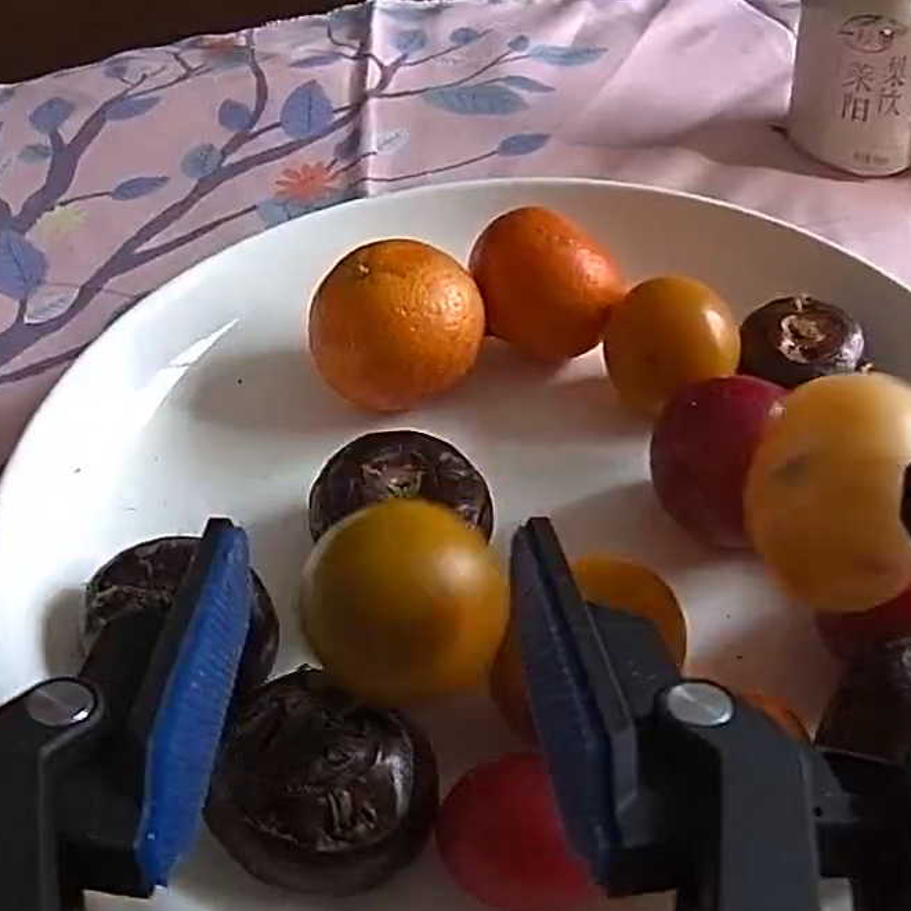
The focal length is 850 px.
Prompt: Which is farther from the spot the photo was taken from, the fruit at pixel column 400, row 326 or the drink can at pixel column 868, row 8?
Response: the drink can

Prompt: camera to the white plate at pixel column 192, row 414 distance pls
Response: 22.9 cm

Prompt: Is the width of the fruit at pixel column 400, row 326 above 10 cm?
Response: no

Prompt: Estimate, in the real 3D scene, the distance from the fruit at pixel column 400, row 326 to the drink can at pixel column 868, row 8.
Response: 24.5 cm

